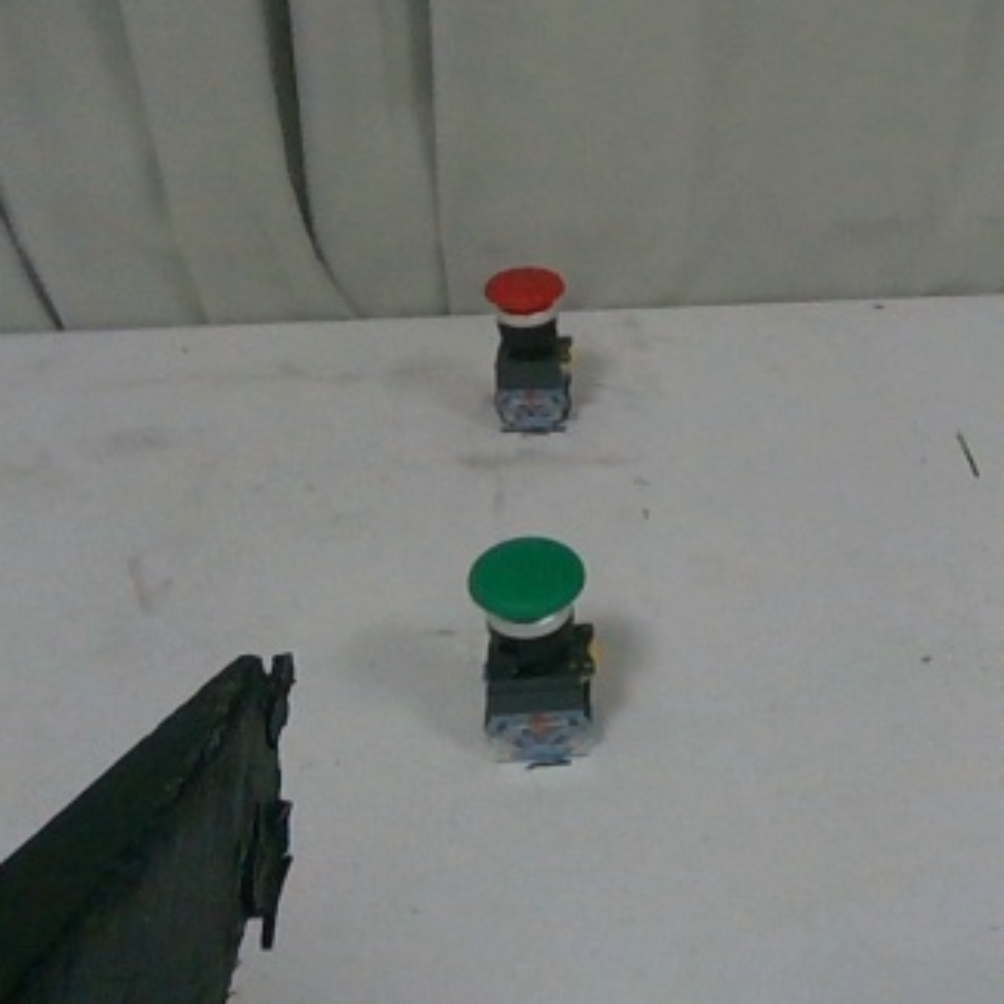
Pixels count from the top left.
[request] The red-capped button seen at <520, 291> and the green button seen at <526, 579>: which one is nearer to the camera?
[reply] The green button.
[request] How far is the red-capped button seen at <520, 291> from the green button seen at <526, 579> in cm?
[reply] Approximately 21.4 cm.
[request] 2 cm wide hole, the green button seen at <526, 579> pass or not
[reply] No.
